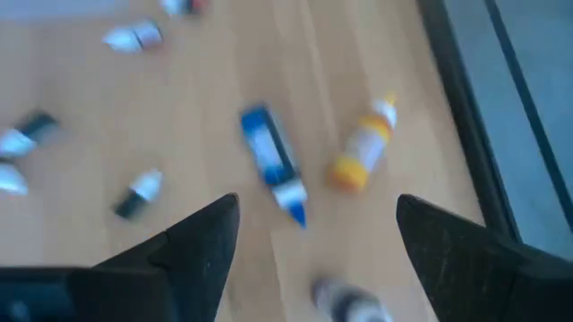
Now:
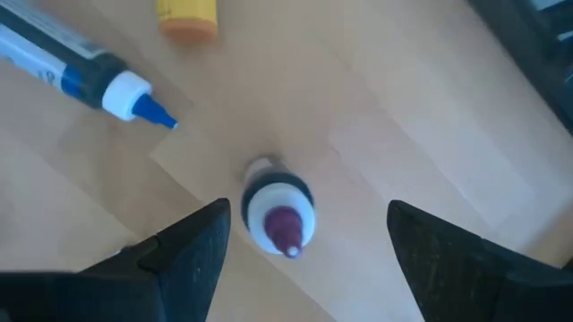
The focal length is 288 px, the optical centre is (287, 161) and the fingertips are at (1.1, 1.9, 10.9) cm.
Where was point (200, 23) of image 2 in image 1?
[351, 180]
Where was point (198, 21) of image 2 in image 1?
[350, 177]
